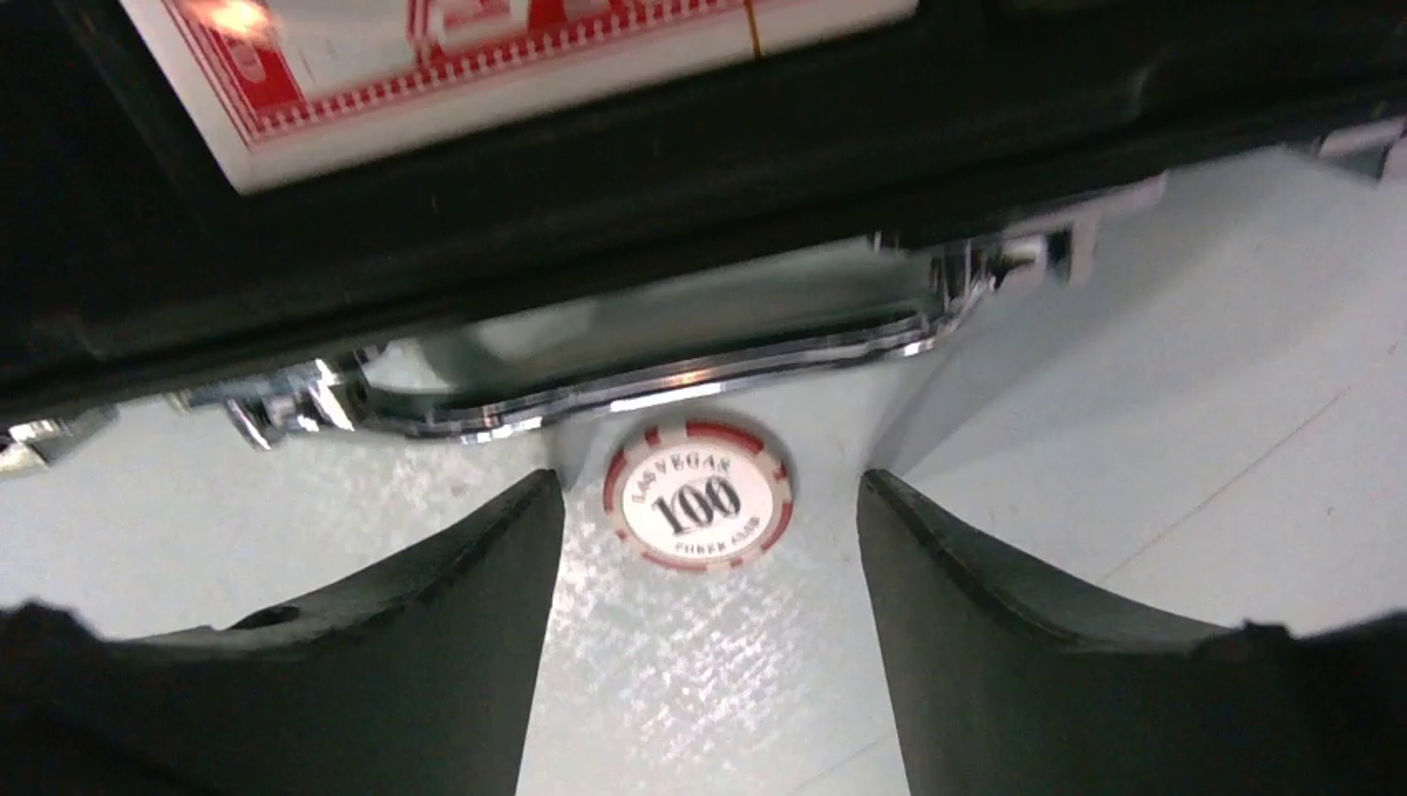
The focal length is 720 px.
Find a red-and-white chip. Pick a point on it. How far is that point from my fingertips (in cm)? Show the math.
Where the fingertips would meet: at (705, 485), depth: about 14.9 cm
Red-and-white chip: at (696, 501), depth: about 15.4 cm
Forward = object depth - fingertip depth = 15.4 - 14.9 = 0.5 cm
Right of the fingertips: about -0.2 cm
Down from the fingertips: about 0.4 cm
Total distance = sqrt(forward^2 + right^2 + down^2) = sqrt(0.5^2 + (-0.2)^2 + 0.4^2) = 0.7 cm
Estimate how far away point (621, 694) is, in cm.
19.2
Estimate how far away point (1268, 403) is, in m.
0.137
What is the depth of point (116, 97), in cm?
8.8
